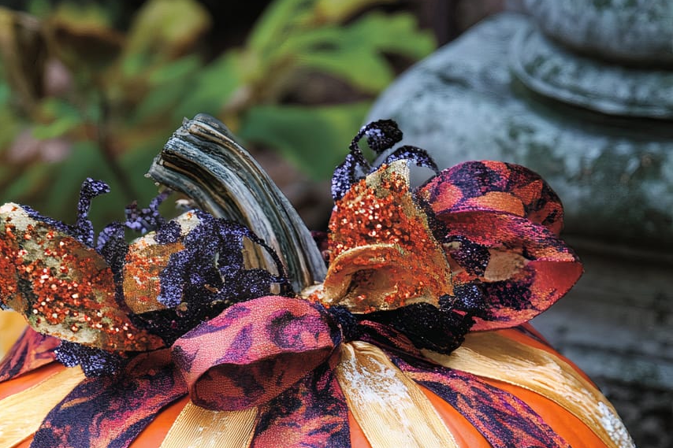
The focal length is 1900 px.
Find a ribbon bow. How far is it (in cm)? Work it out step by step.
Pixel: (256, 309)
Edge pixels: (1, 305), (563, 243)
Span in pixels = √((563 − 1)² + (305 − 243)²) = 565 px
True span ≈ 22.3 cm
Depth = focal length × true span / span in pixels = 1900 × 22.3 / 565 = 75.0 cm
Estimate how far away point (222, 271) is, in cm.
74.7
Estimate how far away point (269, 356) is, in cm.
71.0
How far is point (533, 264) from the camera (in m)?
0.785
